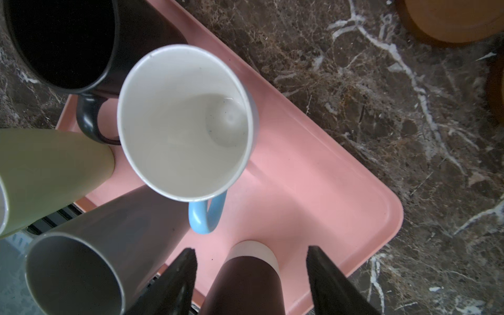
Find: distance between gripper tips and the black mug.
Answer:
21.1 cm
